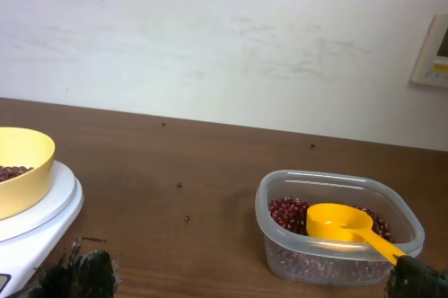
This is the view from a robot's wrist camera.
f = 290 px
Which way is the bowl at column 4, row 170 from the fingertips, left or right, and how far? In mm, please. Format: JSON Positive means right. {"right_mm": -269}
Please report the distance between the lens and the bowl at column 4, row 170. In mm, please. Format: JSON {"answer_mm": 308}
